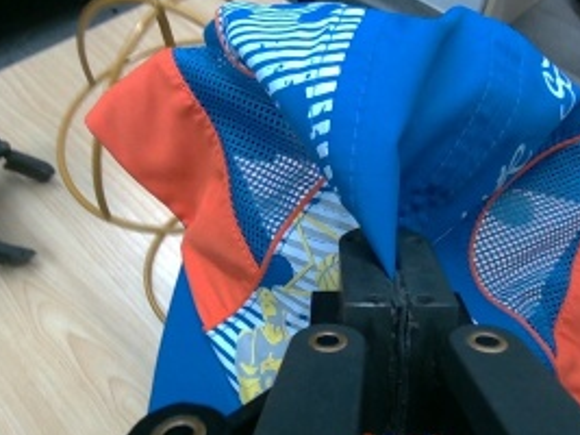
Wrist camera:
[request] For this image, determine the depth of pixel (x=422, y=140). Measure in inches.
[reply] approximately 4.2 inches
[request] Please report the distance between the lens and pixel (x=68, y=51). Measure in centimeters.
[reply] approximately 62.7 centimeters
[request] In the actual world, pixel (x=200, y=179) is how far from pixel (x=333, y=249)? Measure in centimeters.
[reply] approximately 4.9 centimeters
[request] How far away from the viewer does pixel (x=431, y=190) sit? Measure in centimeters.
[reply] approximately 12.1 centimeters
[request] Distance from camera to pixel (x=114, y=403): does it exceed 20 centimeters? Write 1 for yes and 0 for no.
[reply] 1
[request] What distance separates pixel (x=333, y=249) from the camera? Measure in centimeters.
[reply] approximately 12.9 centimeters
